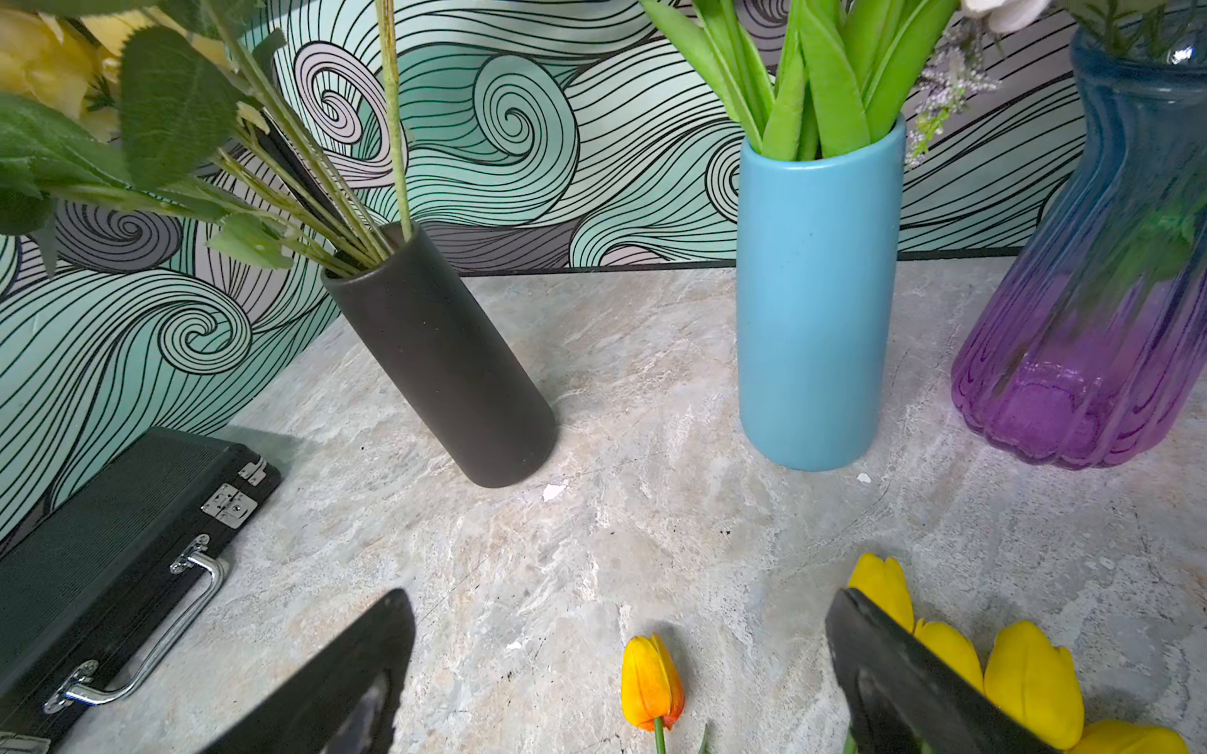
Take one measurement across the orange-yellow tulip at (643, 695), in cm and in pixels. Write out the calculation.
Physical span ≈ 3.6 cm
Edge pixels: (621, 698), (684, 690)
Span in the image = sqrt((684 - 621)^2 + (698 - 690)^2) = 64 px
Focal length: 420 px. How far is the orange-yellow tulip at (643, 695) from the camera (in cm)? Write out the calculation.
Depth = focal length * physical span / span in the image = 420 * 3.6 / 64 = 23.6 cm
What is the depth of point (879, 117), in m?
0.178
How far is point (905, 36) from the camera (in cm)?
16.0
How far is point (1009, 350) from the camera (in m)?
0.272
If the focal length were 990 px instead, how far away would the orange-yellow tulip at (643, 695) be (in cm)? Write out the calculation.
Depth = focal length * physical span / span in the image = 990 * 3.6 / 64 = 55.7 cm
